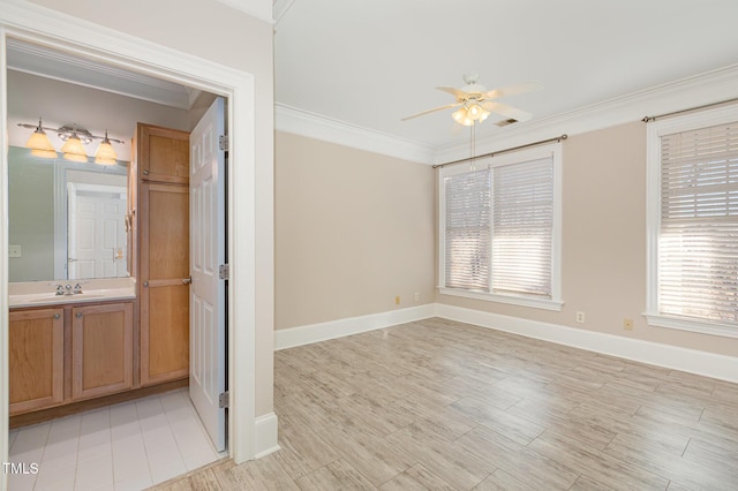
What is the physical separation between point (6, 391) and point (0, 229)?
661mm

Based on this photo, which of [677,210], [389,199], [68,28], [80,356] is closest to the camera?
[68,28]

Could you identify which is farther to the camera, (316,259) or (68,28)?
(316,259)

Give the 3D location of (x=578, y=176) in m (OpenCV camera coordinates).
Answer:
(2.52, -0.83, 3.84)

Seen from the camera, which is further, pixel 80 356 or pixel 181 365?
pixel 181 365

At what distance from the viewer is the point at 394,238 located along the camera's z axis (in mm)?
4953

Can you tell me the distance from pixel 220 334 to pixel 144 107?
244 cm

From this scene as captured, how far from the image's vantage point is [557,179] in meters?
3.99

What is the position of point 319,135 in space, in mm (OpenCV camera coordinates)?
(-633, -1421, 4117)

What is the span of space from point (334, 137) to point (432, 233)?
7.69 feet

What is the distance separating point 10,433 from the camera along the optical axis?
2107 mm

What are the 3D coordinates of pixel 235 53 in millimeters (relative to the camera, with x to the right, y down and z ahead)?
(-749, -1079, 1793)

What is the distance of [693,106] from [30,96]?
5.85 m

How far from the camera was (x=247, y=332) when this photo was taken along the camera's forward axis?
6.01ft

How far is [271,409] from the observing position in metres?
1.95

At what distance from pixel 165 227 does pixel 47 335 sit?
1.03 metres

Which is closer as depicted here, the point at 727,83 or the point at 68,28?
the point at 68,28

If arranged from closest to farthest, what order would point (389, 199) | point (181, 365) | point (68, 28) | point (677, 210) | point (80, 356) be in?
point (68, 28) < point (80, 356) < point (181, 365) < point (677, 210) < point (389, 199)

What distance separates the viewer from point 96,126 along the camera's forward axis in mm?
2781

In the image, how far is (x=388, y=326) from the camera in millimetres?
4785

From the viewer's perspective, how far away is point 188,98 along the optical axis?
10.0 ft

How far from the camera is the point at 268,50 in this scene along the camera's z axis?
1905 millimetres

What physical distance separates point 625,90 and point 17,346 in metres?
5.56
